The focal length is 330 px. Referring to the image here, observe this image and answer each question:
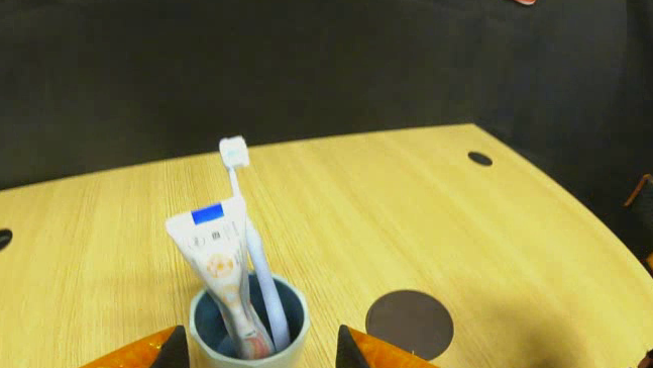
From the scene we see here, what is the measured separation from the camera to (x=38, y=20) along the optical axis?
0.886 ft

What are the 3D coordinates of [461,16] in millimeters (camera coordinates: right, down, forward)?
(269, -351, 493)

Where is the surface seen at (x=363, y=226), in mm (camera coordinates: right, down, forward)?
(48, 61, 406)

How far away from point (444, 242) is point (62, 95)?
2.019 ft

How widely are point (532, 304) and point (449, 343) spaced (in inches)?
5.30

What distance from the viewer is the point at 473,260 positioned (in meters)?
0.369

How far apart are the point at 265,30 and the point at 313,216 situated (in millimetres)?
332

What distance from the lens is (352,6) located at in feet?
1.539

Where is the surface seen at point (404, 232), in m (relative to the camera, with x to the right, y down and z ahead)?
(0.101, 0.068, 0.403)

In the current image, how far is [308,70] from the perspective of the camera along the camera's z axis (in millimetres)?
526

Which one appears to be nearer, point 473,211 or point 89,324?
point 89,324

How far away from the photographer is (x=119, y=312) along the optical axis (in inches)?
10.55

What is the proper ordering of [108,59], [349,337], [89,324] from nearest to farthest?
[349,337]
[89,324]
[108,59]

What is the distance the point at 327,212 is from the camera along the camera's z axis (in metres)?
0.424

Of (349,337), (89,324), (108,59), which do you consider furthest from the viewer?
(108,59)

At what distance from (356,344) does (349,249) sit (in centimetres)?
24.7

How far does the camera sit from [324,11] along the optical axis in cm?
47.1

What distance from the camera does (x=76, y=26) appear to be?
0.313m

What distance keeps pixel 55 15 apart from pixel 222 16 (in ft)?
0.872

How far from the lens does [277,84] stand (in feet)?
1.700

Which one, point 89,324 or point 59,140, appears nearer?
point 89,324

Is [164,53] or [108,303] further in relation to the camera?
[164,53]

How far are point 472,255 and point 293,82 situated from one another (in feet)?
1.357
